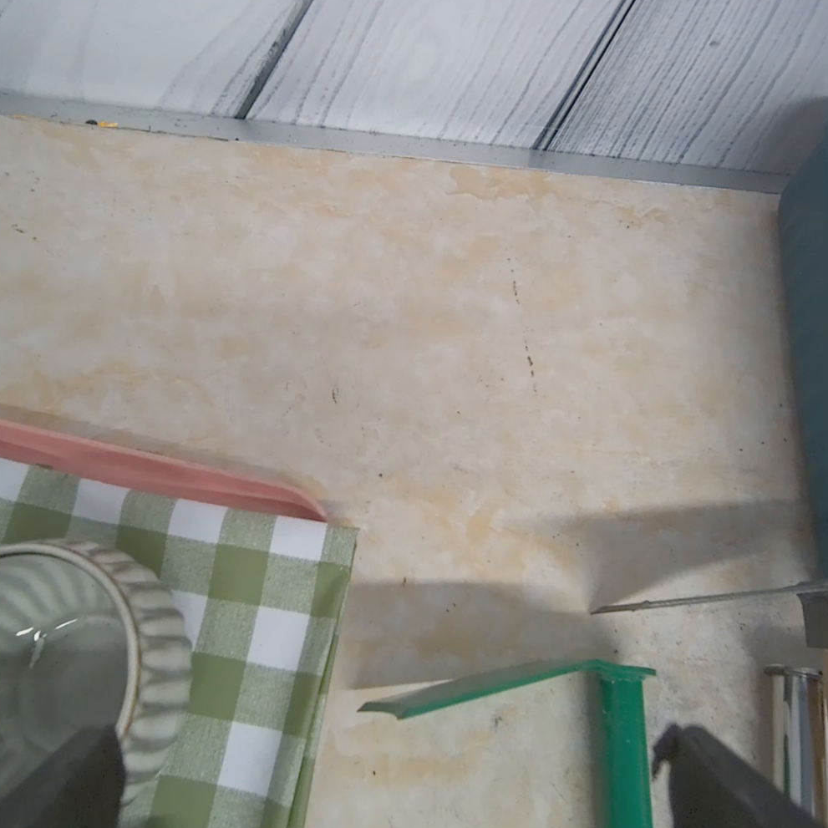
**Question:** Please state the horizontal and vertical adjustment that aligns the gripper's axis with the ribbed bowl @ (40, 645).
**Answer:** left 14.8 cm / down 10.7 cm

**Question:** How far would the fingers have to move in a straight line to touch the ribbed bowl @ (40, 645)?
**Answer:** 21.8 cm

